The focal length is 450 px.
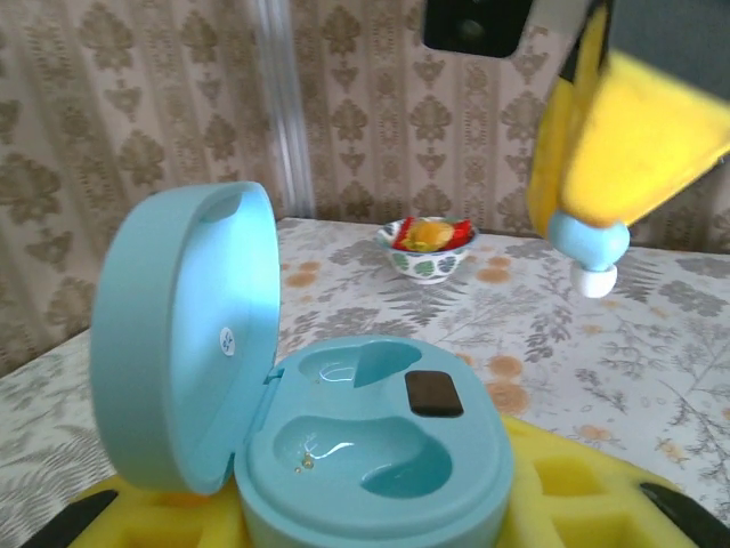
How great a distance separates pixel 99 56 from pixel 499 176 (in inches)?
21.29

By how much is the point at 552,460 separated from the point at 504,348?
1.166ft

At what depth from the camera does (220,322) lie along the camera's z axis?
76mm

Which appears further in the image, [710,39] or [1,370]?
[1,370]

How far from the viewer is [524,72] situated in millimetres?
601

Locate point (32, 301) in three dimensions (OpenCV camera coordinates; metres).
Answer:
(-0.352, 0.028, 0.460)

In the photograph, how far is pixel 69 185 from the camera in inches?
18.91

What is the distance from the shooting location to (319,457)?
0.064 metres

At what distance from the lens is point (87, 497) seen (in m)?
0.060

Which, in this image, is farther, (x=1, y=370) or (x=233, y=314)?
(x=1, y=370)

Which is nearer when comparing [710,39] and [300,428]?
[300,428]

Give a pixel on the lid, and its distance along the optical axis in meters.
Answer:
[184,336], 0.062 meters

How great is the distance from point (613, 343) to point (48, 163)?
58.7 cm

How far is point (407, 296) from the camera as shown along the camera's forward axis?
1.670ft

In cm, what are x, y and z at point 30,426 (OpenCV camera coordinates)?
(-27.8, 12.4, 36.1)

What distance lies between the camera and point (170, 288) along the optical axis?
0.044m

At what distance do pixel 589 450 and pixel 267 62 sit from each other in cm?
78.6

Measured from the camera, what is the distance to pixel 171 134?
590 mm
